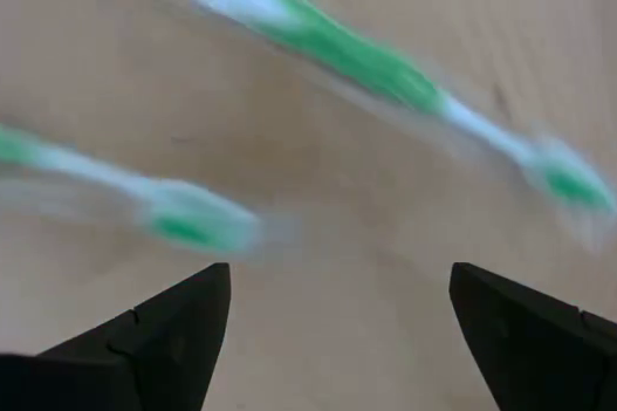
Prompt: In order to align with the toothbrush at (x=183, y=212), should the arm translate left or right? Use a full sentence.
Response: To center on the toothbrush at (x=183, y=212), the arm must translate left.

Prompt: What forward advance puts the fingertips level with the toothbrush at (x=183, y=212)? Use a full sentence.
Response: Along where the gripper points, the separation between its tips and the toothbrush at (x=183, y=212) is 2.0 cm.

